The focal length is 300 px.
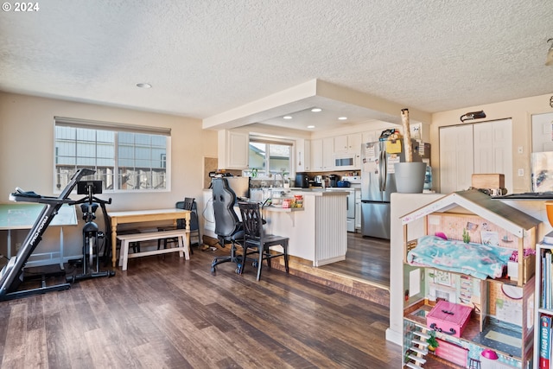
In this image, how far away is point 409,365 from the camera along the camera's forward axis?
1740mm

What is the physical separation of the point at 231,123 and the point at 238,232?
2215 mm

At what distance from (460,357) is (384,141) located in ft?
13.4

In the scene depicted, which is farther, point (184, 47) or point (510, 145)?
point (510, 145)

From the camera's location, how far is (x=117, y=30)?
238 centimetres

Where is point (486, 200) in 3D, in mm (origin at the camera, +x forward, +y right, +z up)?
(1570, 1104, -82)

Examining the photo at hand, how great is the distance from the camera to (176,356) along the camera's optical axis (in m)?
1.97

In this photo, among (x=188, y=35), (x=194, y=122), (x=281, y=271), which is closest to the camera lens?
(x=188, y=35)

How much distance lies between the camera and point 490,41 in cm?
255

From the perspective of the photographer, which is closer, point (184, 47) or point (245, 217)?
point (184, 47)

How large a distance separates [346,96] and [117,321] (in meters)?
3.45

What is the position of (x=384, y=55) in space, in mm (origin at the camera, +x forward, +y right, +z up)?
(2836, 1028, 1220)

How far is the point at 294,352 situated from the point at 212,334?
65cm

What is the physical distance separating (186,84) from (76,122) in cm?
209

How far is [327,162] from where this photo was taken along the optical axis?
700 centimetres

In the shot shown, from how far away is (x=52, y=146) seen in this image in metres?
4.31

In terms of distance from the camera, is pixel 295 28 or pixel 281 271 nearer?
pixel 295 28

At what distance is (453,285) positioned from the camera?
1.87 m

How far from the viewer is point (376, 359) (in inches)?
76.0

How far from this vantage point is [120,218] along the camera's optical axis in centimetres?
413

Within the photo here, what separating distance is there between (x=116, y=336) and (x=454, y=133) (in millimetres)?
5443

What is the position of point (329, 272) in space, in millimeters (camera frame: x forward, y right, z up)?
(3369, 598, -992)

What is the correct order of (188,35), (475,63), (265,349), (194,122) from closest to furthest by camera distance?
(265,349), (188,35), (475,63), (194,122)
